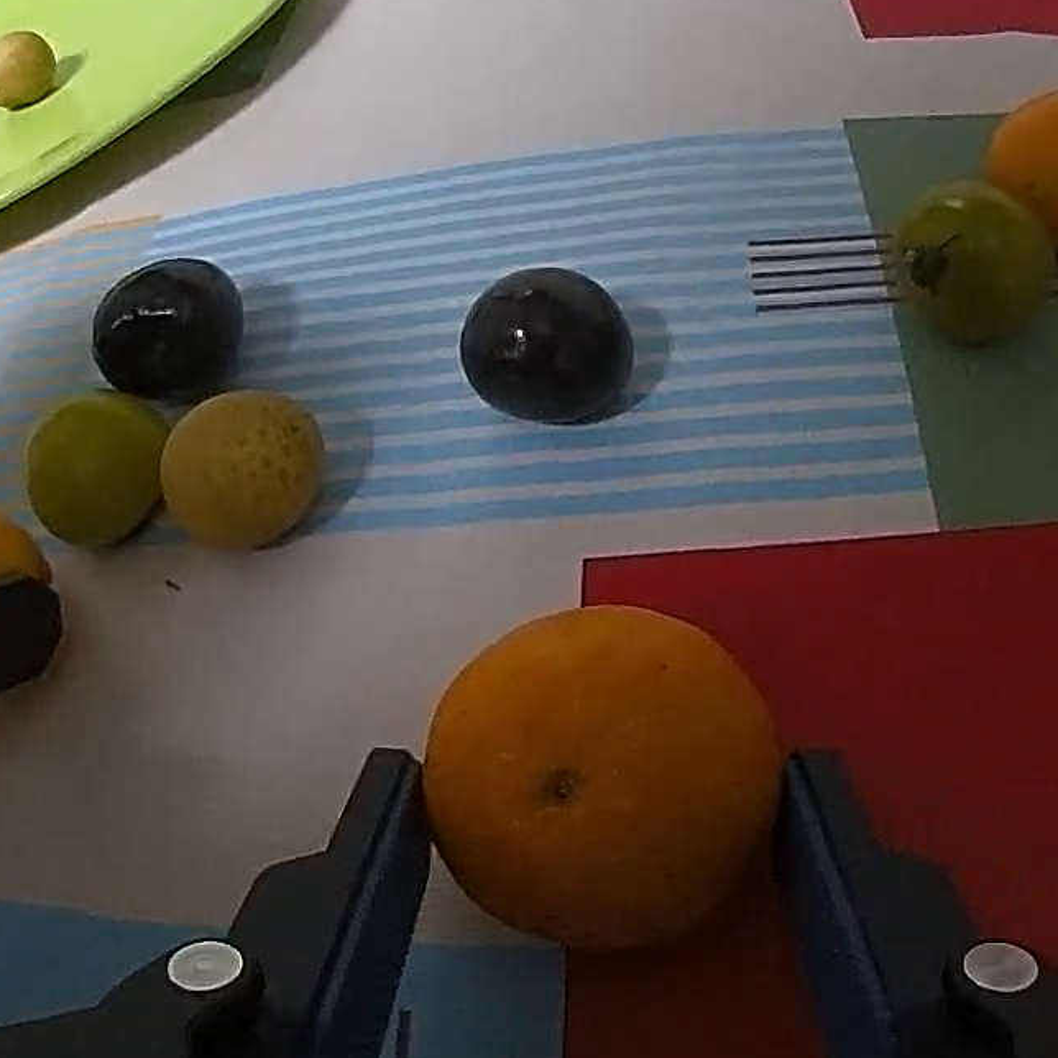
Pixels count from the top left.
What's smaller in real life, the green fruit at (x=976, y=262) or the larger orange at (x=603, y=771)?
Answer: The green fruit.
Compared with the green fruit at (x=976, y=262), which side is the larger orange at (x=603, y=771) on in the image, left or right?
Answer: Left.
The larger orange at (x=603, y=771) is staying where it is; to get the green fruit at (x=976, y=262) there, must it go farther from the camera or closer to it?
Answer: Closer.
When the green fruit at (x=976, y=262) is moved to the larger orange at (x=603, y=771), is the motion up or down in the image?
Answer: Down.
